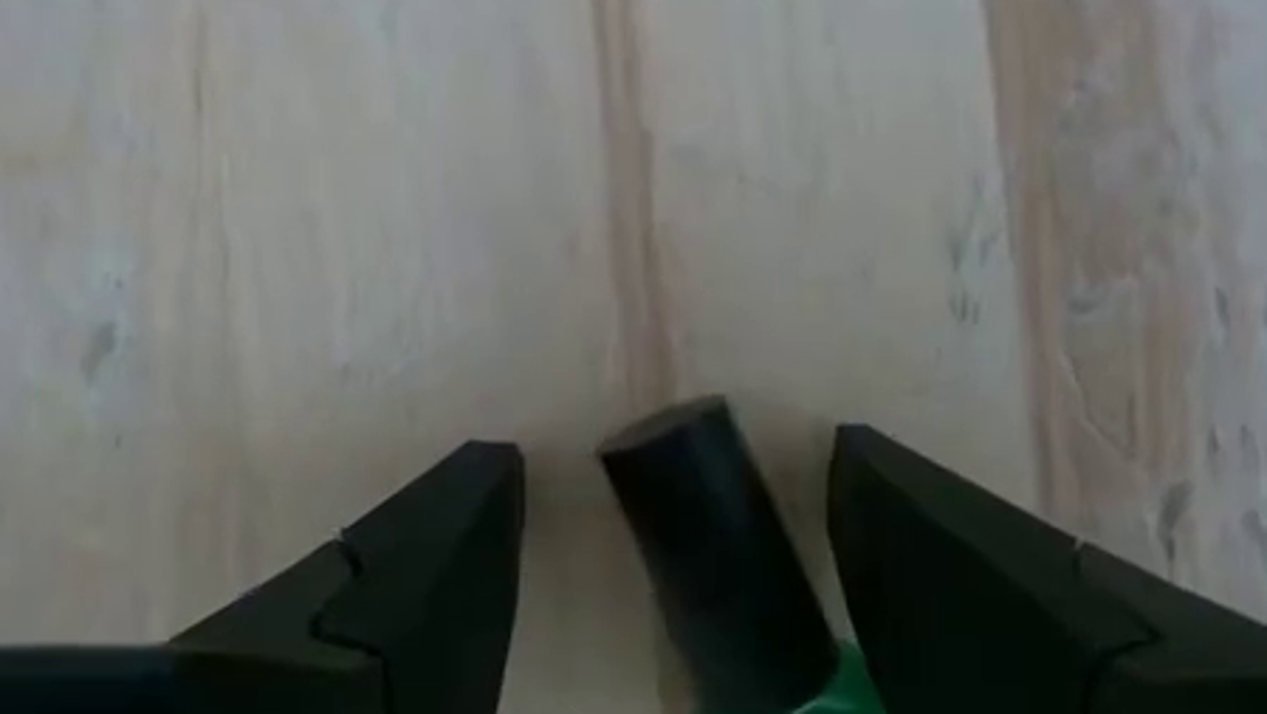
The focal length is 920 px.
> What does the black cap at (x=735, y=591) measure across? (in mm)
The black cap at (x=735, y=591) has a width of 14 mm.
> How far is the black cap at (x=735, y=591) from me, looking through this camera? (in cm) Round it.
Measured from the camera, the black cap at (x=735, y=591) is 9 cm away.
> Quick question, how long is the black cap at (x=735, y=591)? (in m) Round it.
Tip to tip, the black cap at (x=735, y=591) measures about 0.03 m.
